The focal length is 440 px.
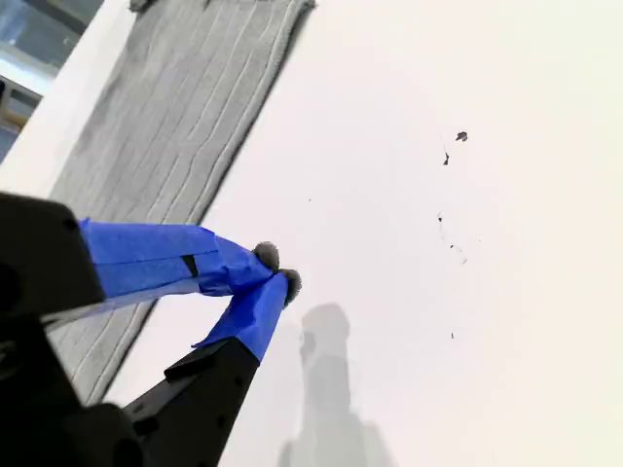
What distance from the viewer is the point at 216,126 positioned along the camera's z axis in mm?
275

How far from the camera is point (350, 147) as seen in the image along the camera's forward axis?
0.616ft

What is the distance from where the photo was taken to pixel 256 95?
25.4cm

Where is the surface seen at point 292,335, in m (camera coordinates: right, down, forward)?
(-0.009, 0.041, 0.175)

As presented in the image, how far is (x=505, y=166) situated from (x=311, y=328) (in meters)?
0.09

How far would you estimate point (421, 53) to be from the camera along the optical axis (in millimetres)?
178

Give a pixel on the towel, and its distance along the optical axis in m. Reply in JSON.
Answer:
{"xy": [165, 126], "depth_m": 0.330}

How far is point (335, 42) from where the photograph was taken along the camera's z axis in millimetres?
220

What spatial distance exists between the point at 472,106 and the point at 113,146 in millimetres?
341

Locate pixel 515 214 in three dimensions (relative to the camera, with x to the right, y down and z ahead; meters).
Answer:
(0.059, -0.005, 0.130)

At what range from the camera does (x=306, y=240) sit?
187 mm

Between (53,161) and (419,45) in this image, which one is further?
(53,161)

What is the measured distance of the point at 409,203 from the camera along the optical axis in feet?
0.52

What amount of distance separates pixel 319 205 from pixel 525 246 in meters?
0.09

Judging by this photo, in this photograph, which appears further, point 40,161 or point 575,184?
point 40,161

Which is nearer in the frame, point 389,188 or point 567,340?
point 567,340

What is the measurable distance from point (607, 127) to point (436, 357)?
80 mm

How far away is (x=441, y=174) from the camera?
15.2 cm
